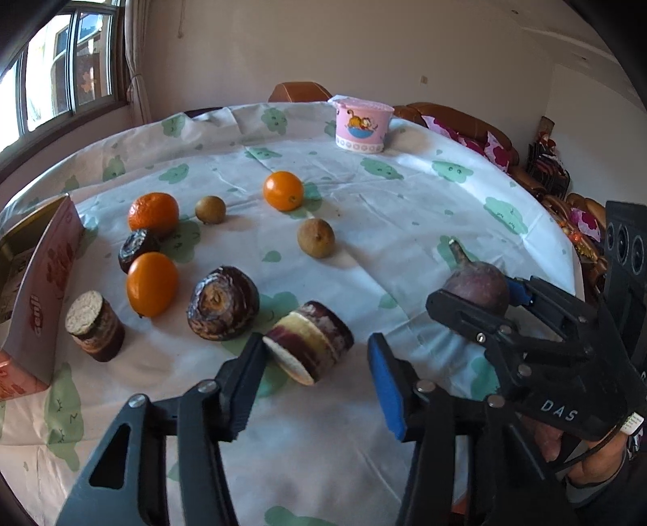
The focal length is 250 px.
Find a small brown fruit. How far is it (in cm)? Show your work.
Location: (315, 236)
Edge pixels: (316, 218), (316, 257)
Apparent size = 257 − 218 = 39 px
Actual size ≈ 2.7 cm
Depth = focal length × actual size ÷ apparent size = 250 × 2.7 ÷ 39 = 17.3 cm
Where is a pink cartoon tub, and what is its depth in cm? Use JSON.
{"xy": [362, 121], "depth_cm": 32.5}
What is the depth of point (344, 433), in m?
0.10
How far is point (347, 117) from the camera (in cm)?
33.0
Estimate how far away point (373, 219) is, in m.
0.22
